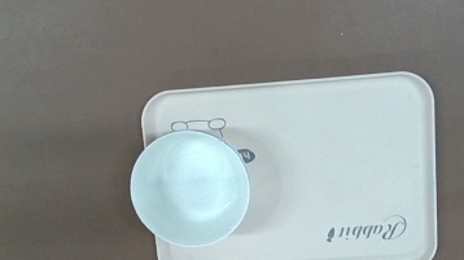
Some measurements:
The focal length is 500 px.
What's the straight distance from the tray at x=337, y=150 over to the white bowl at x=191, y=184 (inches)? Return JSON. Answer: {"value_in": 6.3}
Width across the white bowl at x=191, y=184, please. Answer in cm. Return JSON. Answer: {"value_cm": 12.0}
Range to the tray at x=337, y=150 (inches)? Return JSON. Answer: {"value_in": 21.2}
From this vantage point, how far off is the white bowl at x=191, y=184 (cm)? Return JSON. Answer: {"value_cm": 54.1}
